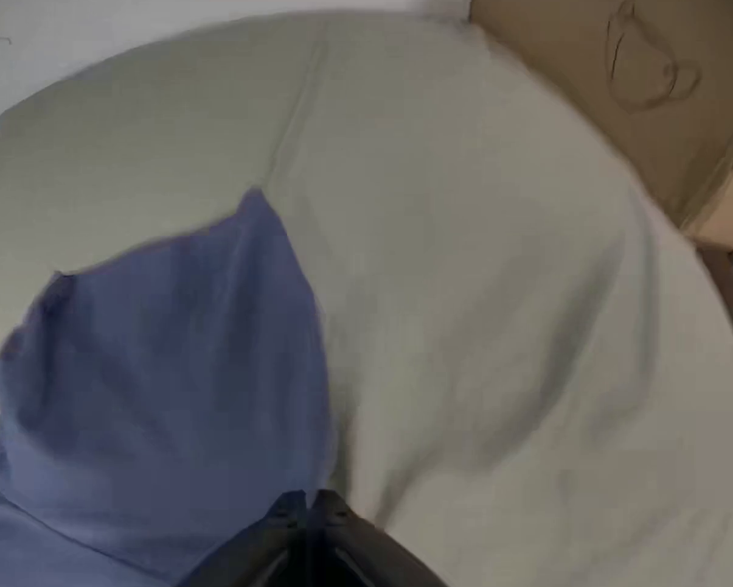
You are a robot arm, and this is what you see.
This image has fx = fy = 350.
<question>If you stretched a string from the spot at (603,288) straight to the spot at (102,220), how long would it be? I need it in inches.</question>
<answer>About 13.7 in apart.</answer>
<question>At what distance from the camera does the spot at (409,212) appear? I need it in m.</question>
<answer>Approximately 0.212 m.</answer>
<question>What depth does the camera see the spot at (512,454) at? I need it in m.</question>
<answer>0.142 m.</answer>
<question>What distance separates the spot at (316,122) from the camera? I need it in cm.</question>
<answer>26.1 cm or so.</answer>
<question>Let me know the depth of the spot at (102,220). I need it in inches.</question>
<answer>7.8 in or so.</answer>
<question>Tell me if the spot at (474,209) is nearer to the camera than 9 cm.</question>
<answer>no</answer>
